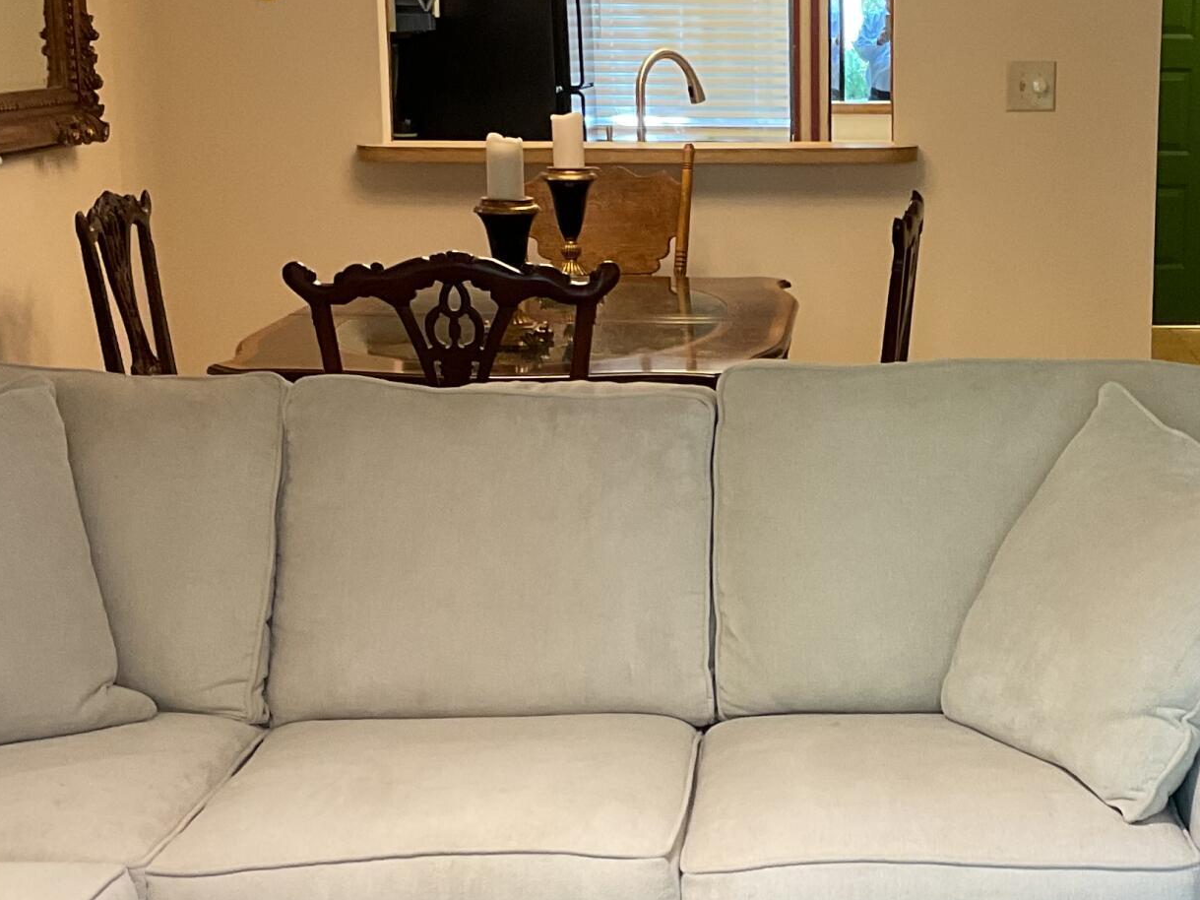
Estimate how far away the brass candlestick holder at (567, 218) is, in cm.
571.6
